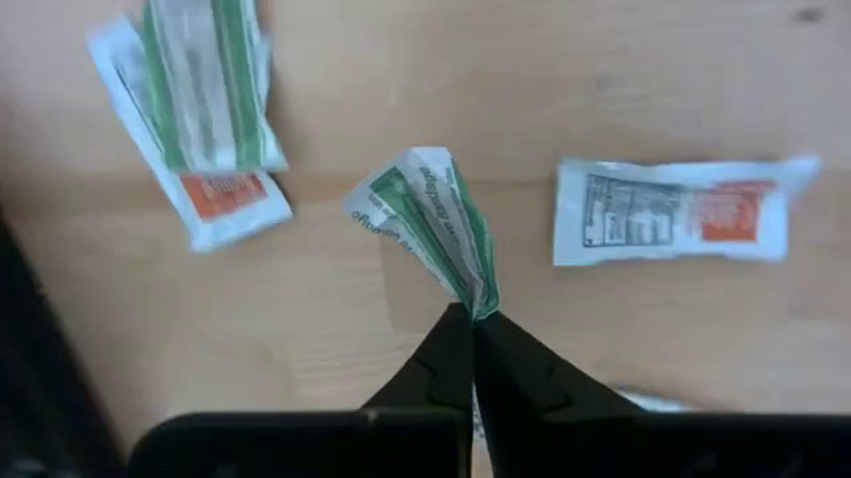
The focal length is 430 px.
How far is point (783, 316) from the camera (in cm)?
13.1
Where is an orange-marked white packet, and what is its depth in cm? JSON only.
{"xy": [662, 211], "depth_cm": 11.8}
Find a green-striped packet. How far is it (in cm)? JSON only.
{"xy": [202, 39], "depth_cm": 10.9}
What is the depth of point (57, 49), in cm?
11.5
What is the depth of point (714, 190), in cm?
11.5
